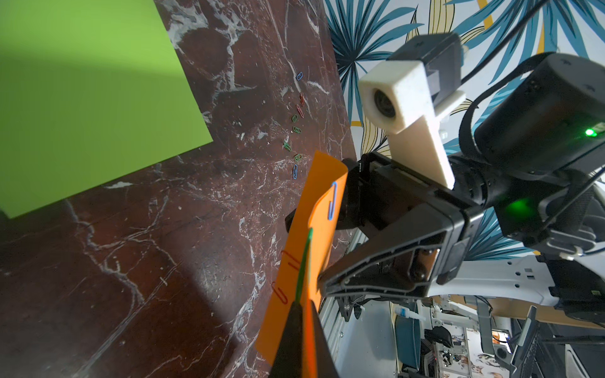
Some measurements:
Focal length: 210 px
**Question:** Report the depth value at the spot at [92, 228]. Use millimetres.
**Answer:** about 143mm

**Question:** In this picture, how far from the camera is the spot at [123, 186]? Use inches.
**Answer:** about 6.3in

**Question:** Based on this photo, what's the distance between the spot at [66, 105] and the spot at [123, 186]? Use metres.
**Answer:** about 0.057m

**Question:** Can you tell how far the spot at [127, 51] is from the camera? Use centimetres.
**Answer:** about 17.2cm

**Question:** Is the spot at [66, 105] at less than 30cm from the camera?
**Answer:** yes

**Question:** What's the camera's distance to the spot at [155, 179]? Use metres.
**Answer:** about 0.180m

